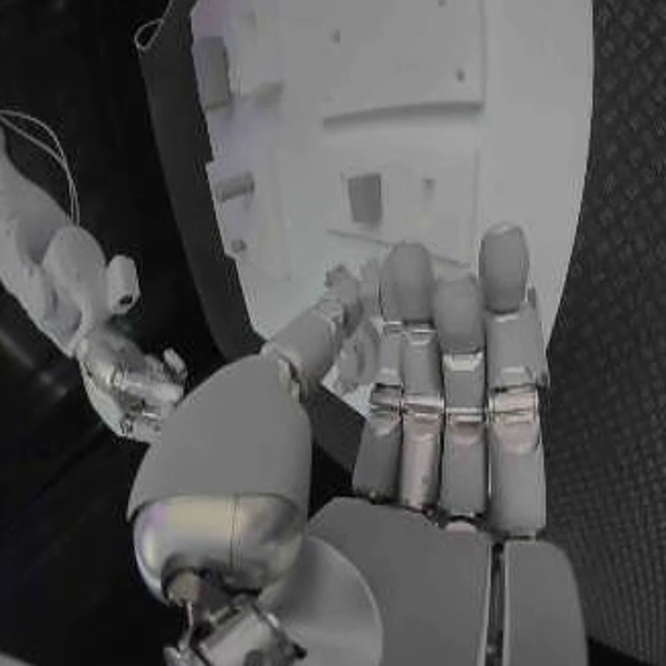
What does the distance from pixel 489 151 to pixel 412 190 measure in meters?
0.045

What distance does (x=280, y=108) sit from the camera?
198 mm

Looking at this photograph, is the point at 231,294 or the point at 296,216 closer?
the point at 296,216

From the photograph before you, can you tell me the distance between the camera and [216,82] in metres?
0.213

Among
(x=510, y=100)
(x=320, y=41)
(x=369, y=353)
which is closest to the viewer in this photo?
(x=510, y=100)

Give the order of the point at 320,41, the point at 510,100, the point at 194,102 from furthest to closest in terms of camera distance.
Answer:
the point at 194,102
the point at 320,41
the point at 510,100

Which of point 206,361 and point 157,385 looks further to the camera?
point 206,361

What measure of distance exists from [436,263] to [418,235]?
0.018 meters

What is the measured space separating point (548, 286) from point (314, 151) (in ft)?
0.560

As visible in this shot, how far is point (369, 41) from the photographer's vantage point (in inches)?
4.74

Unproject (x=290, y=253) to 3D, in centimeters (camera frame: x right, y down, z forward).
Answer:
(-4.3, -6.3, 26.9)

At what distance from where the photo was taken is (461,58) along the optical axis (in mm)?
94

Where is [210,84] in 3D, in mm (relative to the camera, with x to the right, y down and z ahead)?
(-118, -191, 211)

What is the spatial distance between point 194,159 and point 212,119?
0.125 m

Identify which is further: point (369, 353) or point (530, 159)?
point (369, 353)

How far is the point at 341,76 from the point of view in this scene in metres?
0.142

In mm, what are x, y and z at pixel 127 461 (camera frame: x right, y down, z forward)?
(-892, 433, 951)

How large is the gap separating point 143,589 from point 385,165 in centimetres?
99.9

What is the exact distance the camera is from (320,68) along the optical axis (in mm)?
150

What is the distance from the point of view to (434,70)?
10.5 cm

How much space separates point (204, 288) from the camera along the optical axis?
0.614m

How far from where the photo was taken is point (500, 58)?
0.285 feet

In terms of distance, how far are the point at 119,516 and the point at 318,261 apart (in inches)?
43.77
